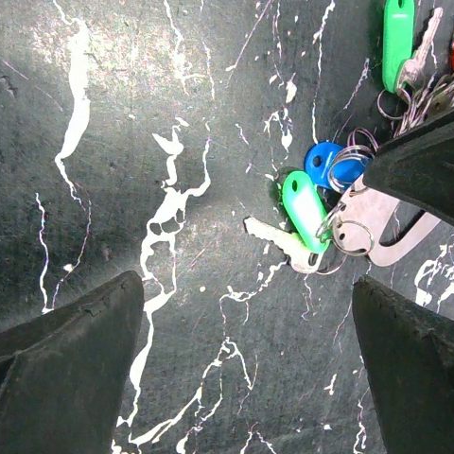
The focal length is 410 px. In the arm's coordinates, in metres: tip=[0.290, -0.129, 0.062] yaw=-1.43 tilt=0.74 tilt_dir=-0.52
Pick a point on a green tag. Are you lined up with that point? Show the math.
Green tag: pixel (303, 205)
Spot straight below the gripper: (197, 241)
Gap right in the image ≈ 0.053 m
Gap up in the image ≈ 0.013 m
Image right, in the arm's axes = (cos(yaw), sin(yaw)) = (cos(-1.43), sin(-1.43)) = (0.140, -0.990)
Image up, in the arm's axes = (-sin(yaw), cos(yaw)) = (0.990, 0.140)
Move = gap right × image right + gap up × image up = 0.053 × (0.140, -0.990) + 0.013 × (0.990, 0.140) = (0.020, -0.051) m
Goal = tip + move = (0.290, -0.129) + (0.020, -0.051) = (0.310, -0.180) m
Distance to move = √(0.020² + (-0.051)²) = 0.055 m
Lined up (within 0.02 m)? 0.055 ≥ 0.02, so no
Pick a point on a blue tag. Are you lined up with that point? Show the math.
Blue tag: pixel (323, 153)
Spot straight below the gripper: (197, 241)
Gap right in the image ≈ 0.067 m
Gap up in the image ≈ 0.037 m
Image right, in the arm's axes = (cos(yaw), sin(yaw)) = (cos(-1.43), sin(-1.43)) = (0.140, -0.990)
Image up, in the arm's axes = (-sin(yaw), cos(yaw)) = (0.990, 0.140)
Move = gap right × image right + gap up × image up = 0.067 × (0.140, -0.990) + 0.037 × (0.990, 0.140) = (0.046, -0.061) m
Goal = tip + move = (0.290, -0.129) + (0.046, -0.061) = (0.336, -0.190) m
Distance to move = √(0.046² + (-0.061)²) = 0.076 m
Lined up (within 0.02 m)? 0.076 ≥ 0.02, so no
